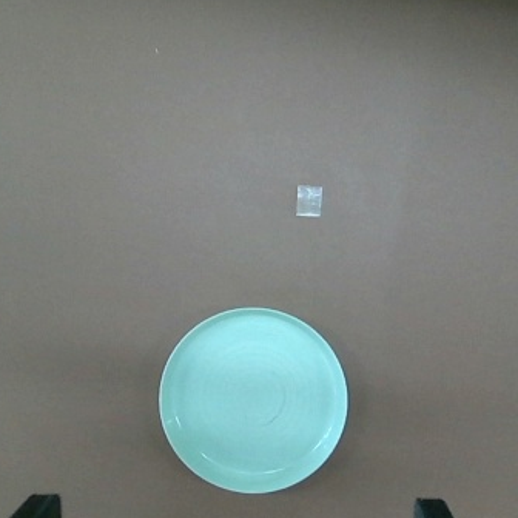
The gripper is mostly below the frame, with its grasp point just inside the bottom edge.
<question>Compute the depth of the green plate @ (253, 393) in camera coordinates.
1) 15.0 inches
2) 23.7 inches</question>
<answer>2</answer>
